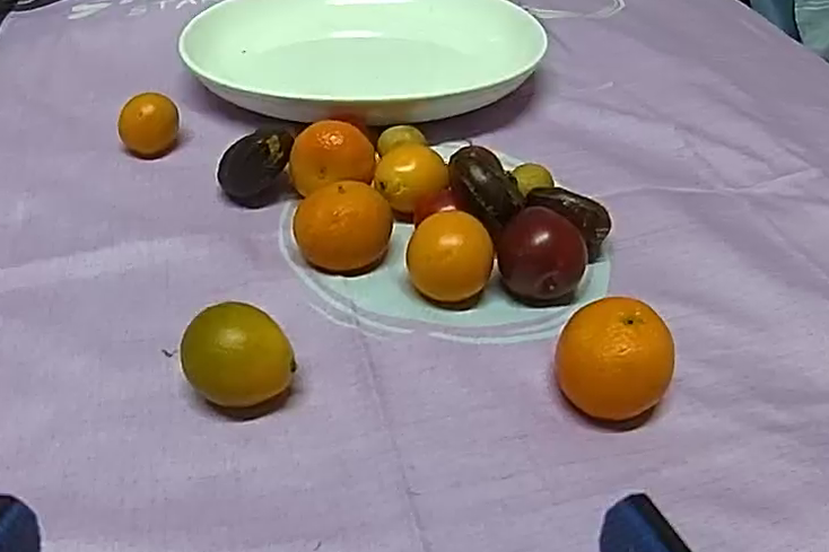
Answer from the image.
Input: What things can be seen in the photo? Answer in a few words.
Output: Citrus fruits, a dark red fruit, dark elongated items, white dish, purple cloth
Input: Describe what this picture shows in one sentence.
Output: An assortment of round fruits and some dark, glossy, elongated items lies on a light purple cloth in front of an empty white oval dish.
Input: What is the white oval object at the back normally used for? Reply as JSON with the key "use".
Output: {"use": "holding or serving food"}
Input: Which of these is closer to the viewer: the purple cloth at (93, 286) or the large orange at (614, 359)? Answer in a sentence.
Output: Looking at the purple cloth at (93, 286) and the large orange at (614, 359), the camera sits closer to the large orange.
